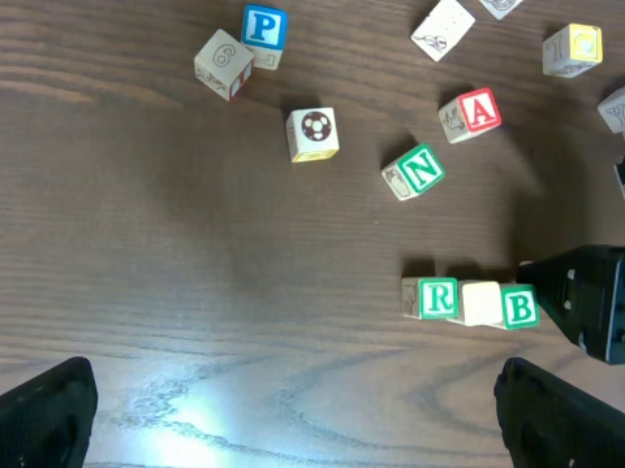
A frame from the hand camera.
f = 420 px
approach-axis distance from the jaw tips to the cube at pixel (264, 20) ... 10.3 inches
vertical gripper jog to the cube at pixel (264, 20) in wrist frame ... Up 3.0 inches
fingertip-to-wooden block at pixel (414, 173) distance ... 9.5 inches
the cube at pixel (264, 20) lateral offset from jaws ... Left 0.7 inches
